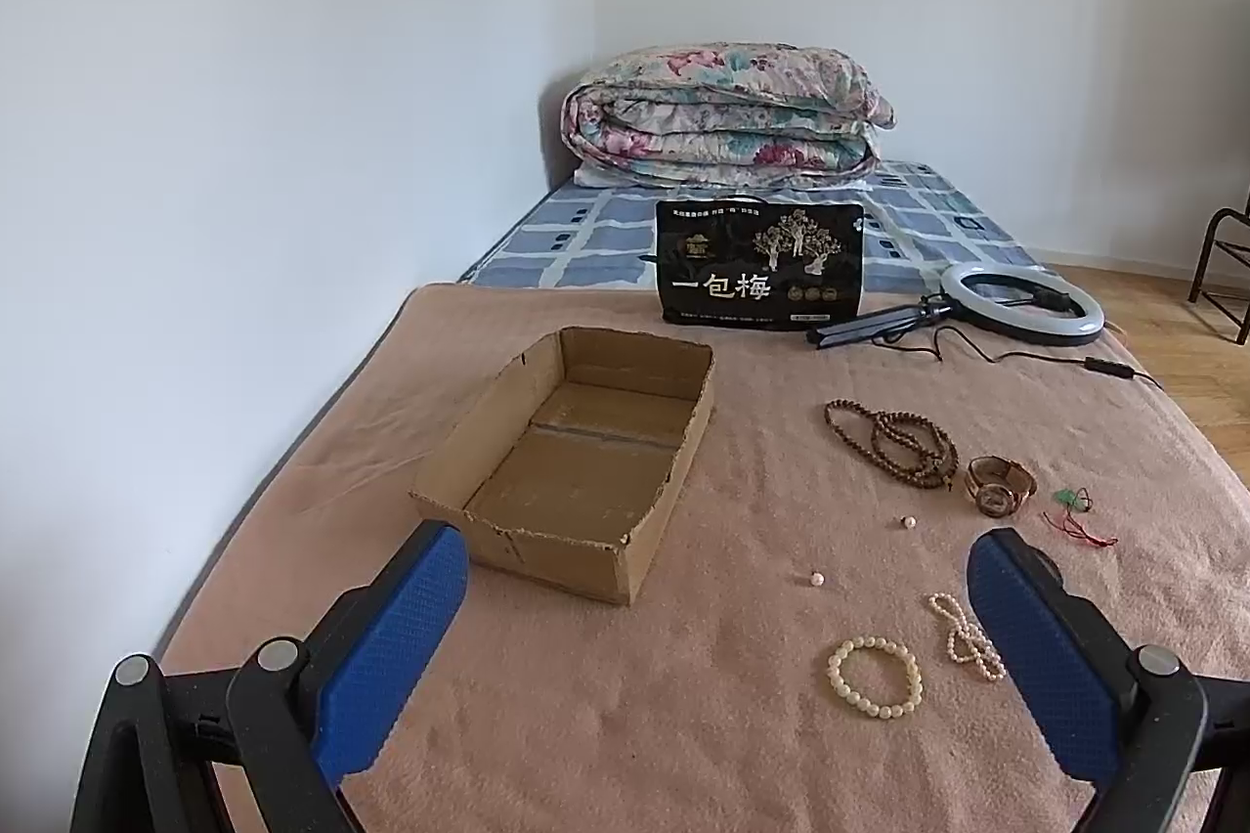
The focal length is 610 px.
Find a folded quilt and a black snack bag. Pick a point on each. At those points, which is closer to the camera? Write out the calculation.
Folded quilt: pixel (726, 117), depth ~ 126.3 cm
Black snack bag: pixel (760, 264), depth ~ 68.1 cm
Compare the depths: 68.1 < 126.3
Closer: black snack bag
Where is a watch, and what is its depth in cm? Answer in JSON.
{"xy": [1000, 486], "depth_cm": 44.2}
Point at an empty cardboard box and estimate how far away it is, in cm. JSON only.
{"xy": [575, 450], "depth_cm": 50.8}
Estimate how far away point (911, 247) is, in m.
1.033
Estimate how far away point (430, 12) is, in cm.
69.7
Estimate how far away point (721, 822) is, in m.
0.248
